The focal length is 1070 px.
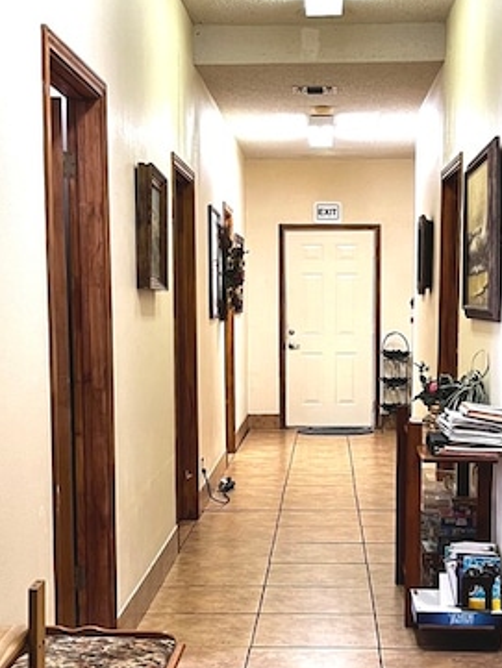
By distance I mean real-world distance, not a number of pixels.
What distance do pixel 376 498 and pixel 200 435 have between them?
4.22 feet

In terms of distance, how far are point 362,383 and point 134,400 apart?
663 cm

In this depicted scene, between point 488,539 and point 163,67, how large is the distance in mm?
2667

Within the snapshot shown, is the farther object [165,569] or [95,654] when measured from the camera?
[165,569]

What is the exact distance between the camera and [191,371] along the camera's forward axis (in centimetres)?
614

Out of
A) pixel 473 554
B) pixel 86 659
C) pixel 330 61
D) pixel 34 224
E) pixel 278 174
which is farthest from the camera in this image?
pixel 278 174

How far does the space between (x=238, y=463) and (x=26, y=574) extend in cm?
583

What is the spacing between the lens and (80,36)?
348 centimetres

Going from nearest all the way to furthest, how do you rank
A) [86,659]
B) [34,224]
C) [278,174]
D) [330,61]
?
[86,659] < [34,224] < [330,61] < [278,174]

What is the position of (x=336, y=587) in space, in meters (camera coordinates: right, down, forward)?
(0.39, 1.16, 4.79)

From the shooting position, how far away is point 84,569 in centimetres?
370

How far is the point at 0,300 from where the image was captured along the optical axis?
2.60m

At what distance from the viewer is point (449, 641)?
4003 mm

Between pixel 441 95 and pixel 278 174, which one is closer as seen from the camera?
pixel 441 95

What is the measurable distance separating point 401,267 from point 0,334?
834 cm

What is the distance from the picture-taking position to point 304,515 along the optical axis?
21.1ft

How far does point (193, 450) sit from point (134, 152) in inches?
89.6

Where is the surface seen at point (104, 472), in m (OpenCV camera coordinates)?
(-0.50, 0.48, 3.69)

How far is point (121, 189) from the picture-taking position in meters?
4.07

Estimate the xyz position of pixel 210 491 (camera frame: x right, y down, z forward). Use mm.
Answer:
(-269, 1048, 7050)

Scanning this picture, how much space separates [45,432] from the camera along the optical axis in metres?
2.99

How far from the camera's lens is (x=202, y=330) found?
6.80 m
